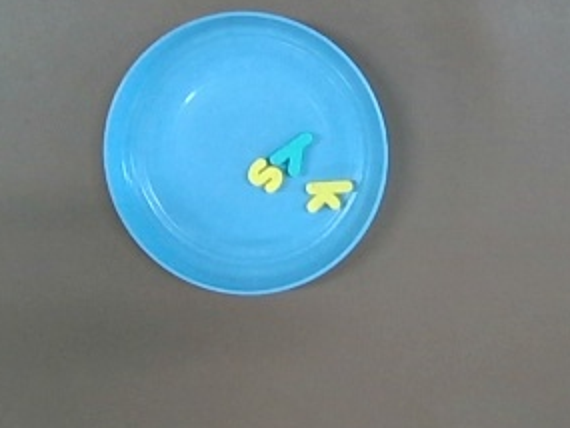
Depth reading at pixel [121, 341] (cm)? around 59.7 cm
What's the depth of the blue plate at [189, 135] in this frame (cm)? around 55.9 cm
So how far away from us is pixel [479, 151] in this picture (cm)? around 54.6 cm
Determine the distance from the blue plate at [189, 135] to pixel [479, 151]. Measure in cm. around 20.8 cm
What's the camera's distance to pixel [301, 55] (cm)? around 53.7 cm
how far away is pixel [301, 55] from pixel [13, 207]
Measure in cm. around 24.1 cm
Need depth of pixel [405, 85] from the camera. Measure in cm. around 54.3 cm
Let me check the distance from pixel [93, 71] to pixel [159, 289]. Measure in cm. around 16.6 cm
